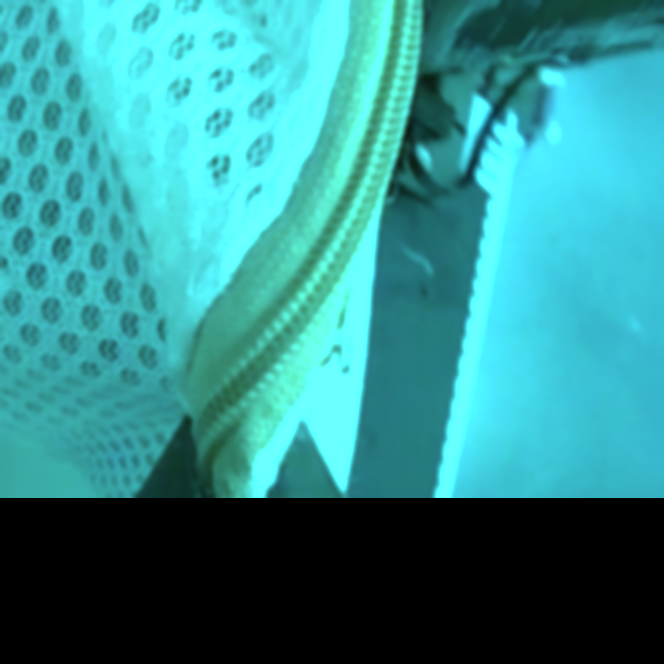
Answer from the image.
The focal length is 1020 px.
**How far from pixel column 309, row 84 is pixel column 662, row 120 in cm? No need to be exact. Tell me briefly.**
About 62cm.

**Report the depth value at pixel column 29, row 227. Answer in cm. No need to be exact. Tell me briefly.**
The camera is 12cm from pixel column 29, row 227.

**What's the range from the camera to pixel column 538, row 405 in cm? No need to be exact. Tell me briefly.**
Roughly 56cm from the viewpoint.

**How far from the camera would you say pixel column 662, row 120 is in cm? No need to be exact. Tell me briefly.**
Somewhere near 68cm.

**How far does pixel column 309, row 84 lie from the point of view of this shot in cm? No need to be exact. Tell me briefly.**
Somewhere near 10cm.

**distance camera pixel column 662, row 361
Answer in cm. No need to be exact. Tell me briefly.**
66cm from the camera.

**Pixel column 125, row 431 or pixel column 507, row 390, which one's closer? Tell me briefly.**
Going with pixel column 125, row 431.

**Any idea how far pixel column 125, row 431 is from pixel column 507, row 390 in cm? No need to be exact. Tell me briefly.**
It's about 43cm.

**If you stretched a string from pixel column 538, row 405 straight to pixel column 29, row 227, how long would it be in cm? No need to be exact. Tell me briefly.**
About 47cm, straight-line.

